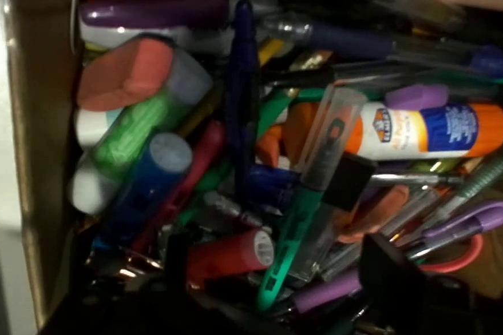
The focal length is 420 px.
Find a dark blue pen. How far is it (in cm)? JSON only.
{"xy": [242, 76], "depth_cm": 14.8}
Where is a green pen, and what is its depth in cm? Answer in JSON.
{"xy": [344, 100], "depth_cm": 15.0}
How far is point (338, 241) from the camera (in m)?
0.20
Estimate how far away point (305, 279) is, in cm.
20.0
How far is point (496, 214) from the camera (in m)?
0.20
